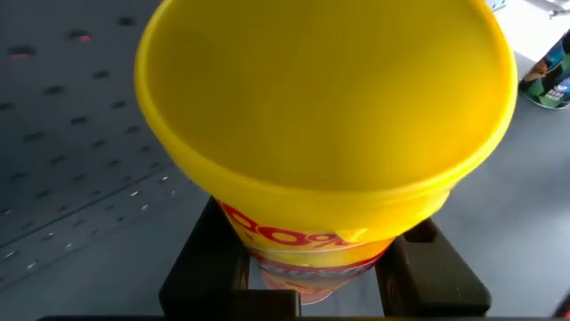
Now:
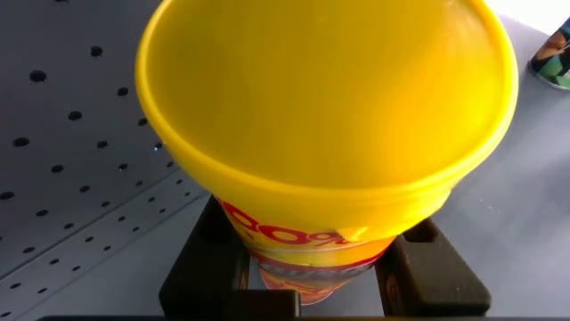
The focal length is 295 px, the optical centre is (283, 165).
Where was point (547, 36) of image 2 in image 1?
[533, 62]
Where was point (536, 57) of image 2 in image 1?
[524, 80]
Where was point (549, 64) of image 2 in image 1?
[533, 86]
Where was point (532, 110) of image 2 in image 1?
[516, 126]
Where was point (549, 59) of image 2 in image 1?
[534, 81]
